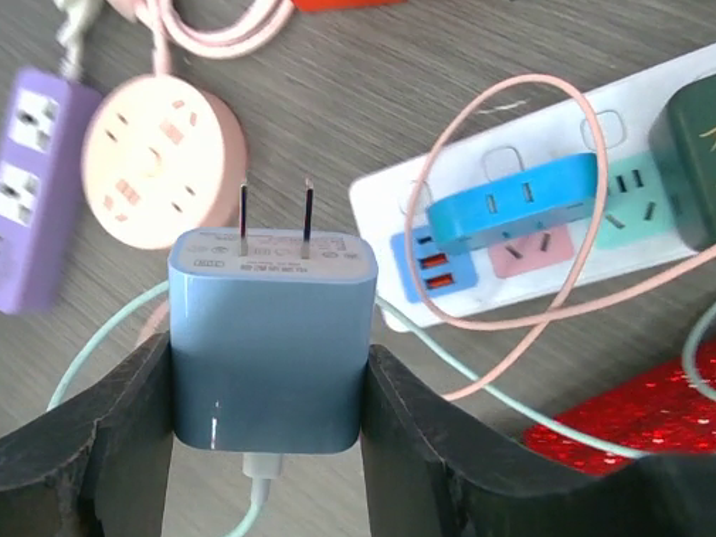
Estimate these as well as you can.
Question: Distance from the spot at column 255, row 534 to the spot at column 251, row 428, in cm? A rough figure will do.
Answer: Approx. 26 centimetres.

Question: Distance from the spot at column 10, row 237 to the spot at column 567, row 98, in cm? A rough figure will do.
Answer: Approx. 34 centimetres.

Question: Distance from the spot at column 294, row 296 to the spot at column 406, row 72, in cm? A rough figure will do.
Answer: Approx. 24 centimetres.

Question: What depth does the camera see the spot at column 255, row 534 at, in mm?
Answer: Approx. 357 millimetres.

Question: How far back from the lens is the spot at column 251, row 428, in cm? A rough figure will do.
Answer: Approx. 13 centimetres.

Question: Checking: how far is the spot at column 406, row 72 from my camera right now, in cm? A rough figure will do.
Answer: Approx. 33 centimetres.

